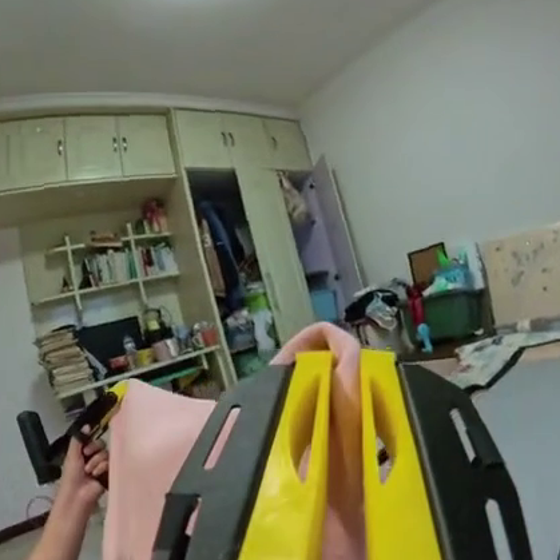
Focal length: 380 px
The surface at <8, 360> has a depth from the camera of 2.7 m.
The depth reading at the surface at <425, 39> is 2.7 m.
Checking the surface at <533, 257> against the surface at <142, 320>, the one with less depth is the surface at <533, 257>.
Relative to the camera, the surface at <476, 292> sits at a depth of 2.5 m.
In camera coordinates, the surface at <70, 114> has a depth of 2.8 m.
